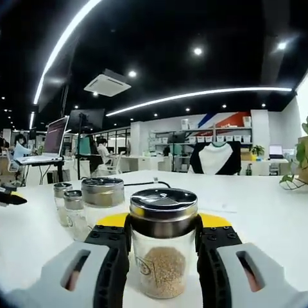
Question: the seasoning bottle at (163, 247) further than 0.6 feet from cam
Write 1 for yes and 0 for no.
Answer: 0

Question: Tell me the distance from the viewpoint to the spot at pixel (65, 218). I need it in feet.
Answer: About 0.7 feet

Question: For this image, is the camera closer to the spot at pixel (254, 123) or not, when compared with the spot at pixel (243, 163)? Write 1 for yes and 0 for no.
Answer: 0

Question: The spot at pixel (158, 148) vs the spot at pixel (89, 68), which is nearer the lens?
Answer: The spot at pixel (89, 68)

